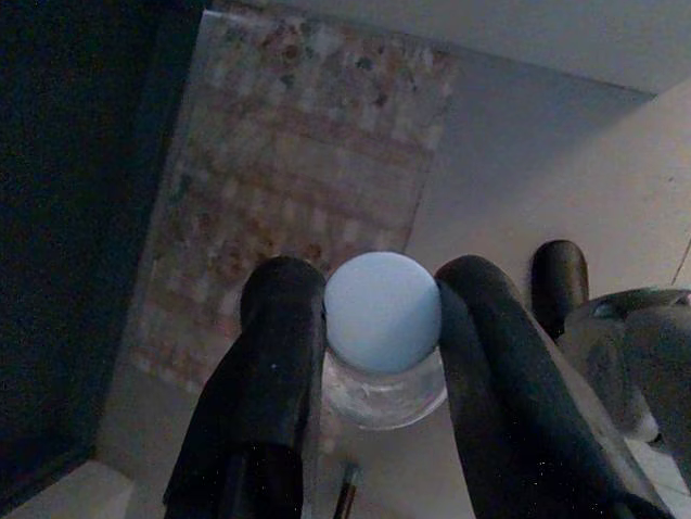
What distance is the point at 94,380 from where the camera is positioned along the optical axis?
0.81 m

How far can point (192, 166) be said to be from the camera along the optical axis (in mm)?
750

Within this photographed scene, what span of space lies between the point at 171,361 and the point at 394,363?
2.562ft

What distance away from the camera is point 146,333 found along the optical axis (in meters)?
0.80

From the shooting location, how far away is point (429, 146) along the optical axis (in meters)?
0.66

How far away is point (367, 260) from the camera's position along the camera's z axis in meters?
0.10

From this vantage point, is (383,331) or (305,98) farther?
(305,98)

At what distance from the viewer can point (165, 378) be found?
31.26 inches

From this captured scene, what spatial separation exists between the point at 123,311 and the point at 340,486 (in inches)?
19.00

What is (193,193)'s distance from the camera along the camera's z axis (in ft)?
2.47

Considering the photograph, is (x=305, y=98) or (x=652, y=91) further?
(x=305, y=98)

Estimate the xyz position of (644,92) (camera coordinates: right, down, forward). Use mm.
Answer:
(399, -222, 584)

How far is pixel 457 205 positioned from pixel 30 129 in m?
0.57

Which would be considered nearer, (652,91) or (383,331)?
(383,331)

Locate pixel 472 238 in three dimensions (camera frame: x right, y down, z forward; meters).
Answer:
(0.186, -0.031, 0.648)

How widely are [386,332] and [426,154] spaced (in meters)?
0.60

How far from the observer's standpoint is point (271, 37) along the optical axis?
70.1cm

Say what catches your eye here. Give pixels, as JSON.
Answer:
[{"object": "white-capped clear bottle", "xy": [381, 326]}]
